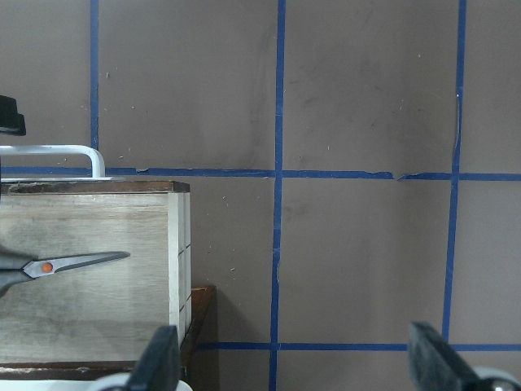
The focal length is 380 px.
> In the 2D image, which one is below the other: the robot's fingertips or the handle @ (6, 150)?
The robot's fingertips.
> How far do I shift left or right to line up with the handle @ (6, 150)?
Left: 10.1 in.
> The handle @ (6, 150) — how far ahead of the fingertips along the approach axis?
~8.0 in.
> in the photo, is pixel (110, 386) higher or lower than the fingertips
Lower.
